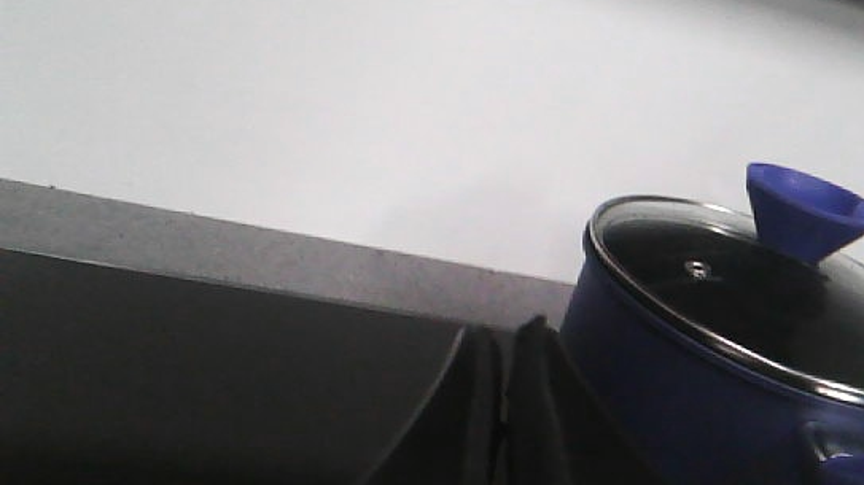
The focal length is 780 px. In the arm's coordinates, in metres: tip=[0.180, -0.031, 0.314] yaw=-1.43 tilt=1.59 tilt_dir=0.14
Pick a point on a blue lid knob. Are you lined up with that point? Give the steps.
Blue lid knob: pixel (807, 217)
Where the gripper would land, going straight down: below the picture
Offset right in the picture ~ 0.130 m
Offset up in the picture ~ 0.186 m
Picture right, in the arm's axes = (cos(yaw), sin(yaw)) = (cos(-1.43), sin(-1.43)) = (0.140, -0.990)
Picture up, in the arm's axes = (-sin(yaw), cos(yaw)) = (0.990, 0.140)
Move = offset right * picture right + offset up * picture up = 0.130 * (0.140, -0.990) + 0.186 * (0.990, 0.140) = (0.202, -0.103) m
Target = tip + move = (0.180, -0.031) + (0.202, -0.103) = (0.382, -0.134) m
Length of the move = sqrt(0.202**2 + (-0.103)**2) = 0.227 m
Lined up (within 0.02 m)? 0.227 >= 0.02, so no
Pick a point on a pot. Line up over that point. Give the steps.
Pot: pixel (772, 374)
Where the gripper would land, going straight down: below the picture
Offset right in the picture ~ 0.113 m
Offset up in the picture ~ 0.132 m
Picture right, in the arm's axes = (cos(yaw), sin(yaw)) = (cos(-1.43), sin(-1.43)) = (0.140, -0.990)
Picture up, in the arm's axes = (-sin(yaw), cos(yaw)) = (0.990, 0.140)
Move = offset right * picture right + offset up * picture up = 0.113 * (0.140, -0.990) + 0.132 * (0.990, 0.140) = (0.147, -0.093) m
Target = tip + move = (0.180, -0.031) + (0.147, -0.093) = (0.327, -0.124) m
Length of the move = sqrt(0.147**2 + (-0.093)**2) = 0.174 m
Lined up to begin with (within 0.02 m)? 0.174 >= 0.02, so no
